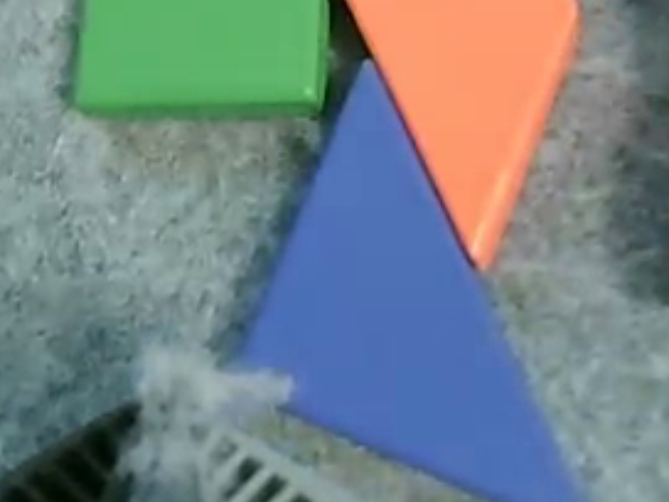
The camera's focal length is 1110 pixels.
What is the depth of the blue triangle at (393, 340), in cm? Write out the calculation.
Physical size ~ 2.7 cm
Opposite edges: (292, 391), (486, 295)
Apparent size = sqrt((486 - 292)**2 + (391 - 295)**2) = 216 px
Depth = focal length * physical size / apparent size = 1110 * 2.7 / 216 = 13.9 cm
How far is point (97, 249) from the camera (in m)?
0.165
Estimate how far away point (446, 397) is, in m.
0.135
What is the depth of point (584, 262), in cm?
14.1
